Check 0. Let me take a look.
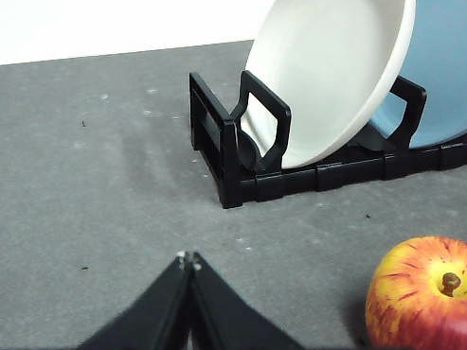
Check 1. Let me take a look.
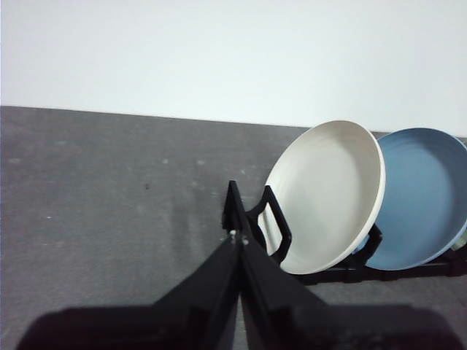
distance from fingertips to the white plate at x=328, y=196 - 0.313 m
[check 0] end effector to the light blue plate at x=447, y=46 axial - 0.300 m
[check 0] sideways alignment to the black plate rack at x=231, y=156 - Right 0.034 m
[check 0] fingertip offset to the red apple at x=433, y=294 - Right 0.108 m; down 0.043 m; forward 0.046 m
